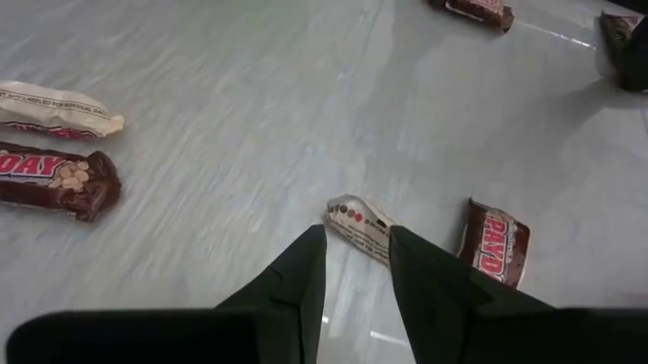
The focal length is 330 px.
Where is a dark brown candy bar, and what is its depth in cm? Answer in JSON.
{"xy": [53, 180], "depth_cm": 16.1}
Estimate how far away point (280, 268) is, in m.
0.07
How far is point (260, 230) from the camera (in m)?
0.20
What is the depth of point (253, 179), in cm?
21.0
